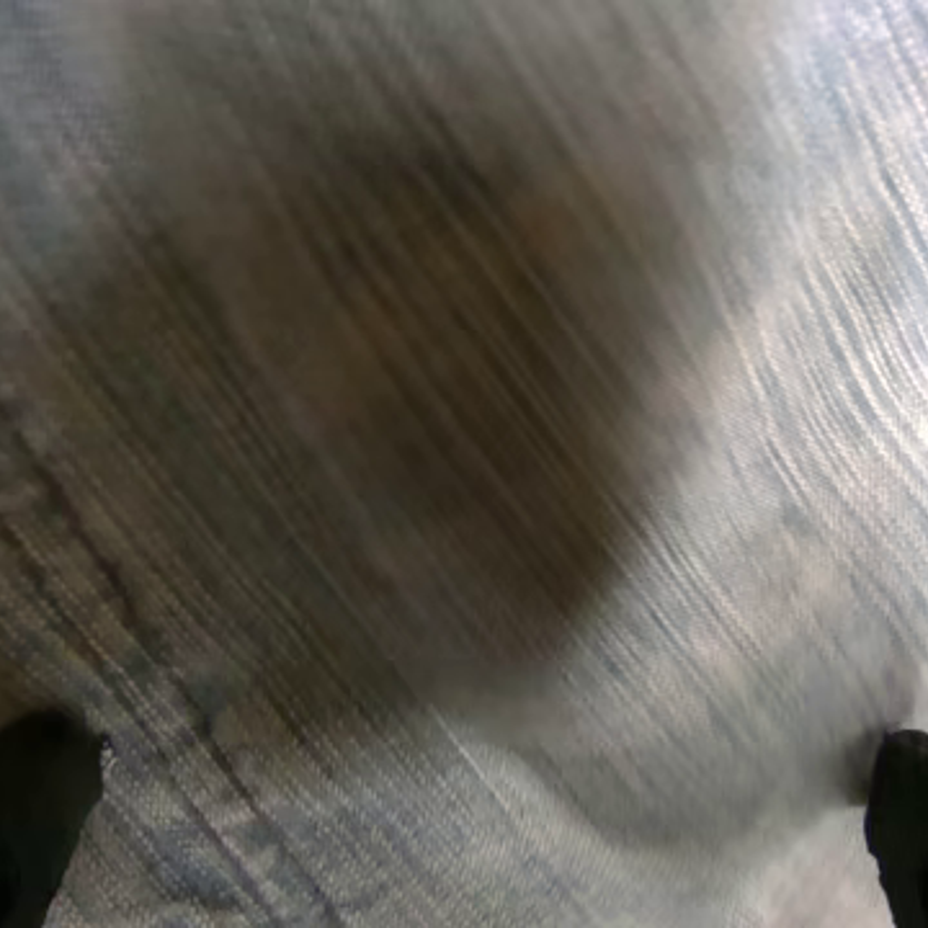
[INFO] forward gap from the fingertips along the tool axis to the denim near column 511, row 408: 16 millimetres
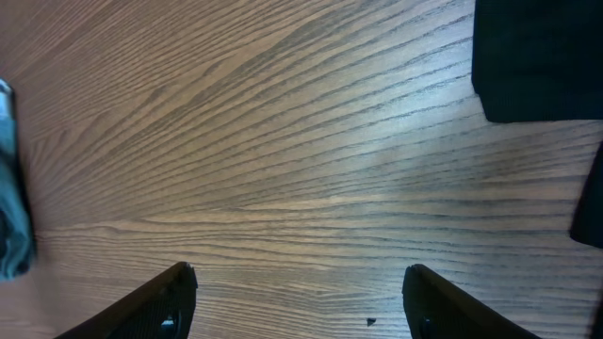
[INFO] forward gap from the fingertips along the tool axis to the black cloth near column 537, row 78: 84 millimetres
